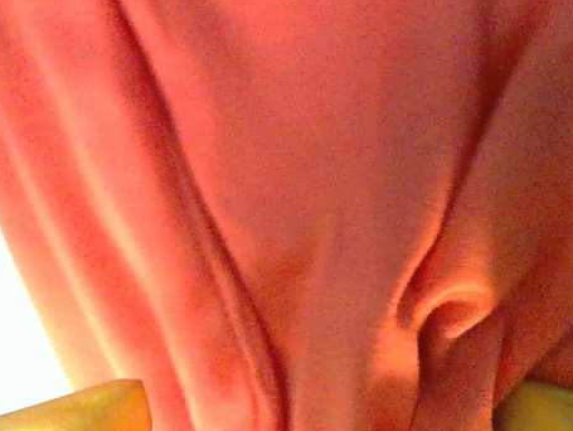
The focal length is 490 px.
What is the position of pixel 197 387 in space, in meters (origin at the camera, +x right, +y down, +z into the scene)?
(-0.019, 0.037, 0.107)

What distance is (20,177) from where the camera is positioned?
0.418 ft

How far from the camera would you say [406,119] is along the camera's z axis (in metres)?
0.082

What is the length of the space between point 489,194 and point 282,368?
0.177 ft

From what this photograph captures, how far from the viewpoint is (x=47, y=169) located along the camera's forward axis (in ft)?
0.398

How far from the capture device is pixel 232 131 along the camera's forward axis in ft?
0.314

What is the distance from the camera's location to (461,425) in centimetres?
8.1

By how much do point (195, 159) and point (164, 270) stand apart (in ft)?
0.082

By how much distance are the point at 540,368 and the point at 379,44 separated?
0.202 feet

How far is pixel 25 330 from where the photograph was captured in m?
0.165

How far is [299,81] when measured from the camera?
0.292 ft

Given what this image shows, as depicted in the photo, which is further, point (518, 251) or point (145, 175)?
point (145, 175)

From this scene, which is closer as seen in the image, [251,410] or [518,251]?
[518,251]

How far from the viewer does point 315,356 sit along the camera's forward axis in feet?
0.313

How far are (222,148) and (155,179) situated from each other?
1.8 cm

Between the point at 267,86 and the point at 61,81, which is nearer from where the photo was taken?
the point at 267,86

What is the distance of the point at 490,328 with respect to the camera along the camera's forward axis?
0.270ft

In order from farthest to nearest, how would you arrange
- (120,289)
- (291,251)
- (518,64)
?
(120,289)
(291,251)
(518,64)

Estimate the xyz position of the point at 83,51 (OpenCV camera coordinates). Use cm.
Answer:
(-4.3, -3.5, 10.8)

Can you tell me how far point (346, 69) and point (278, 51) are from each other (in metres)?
0.013

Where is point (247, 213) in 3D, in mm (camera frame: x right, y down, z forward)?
(-8, 0, 98)

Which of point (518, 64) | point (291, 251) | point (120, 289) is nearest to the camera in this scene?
point (518, 64)

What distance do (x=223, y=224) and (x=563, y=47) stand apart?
0.068 meters
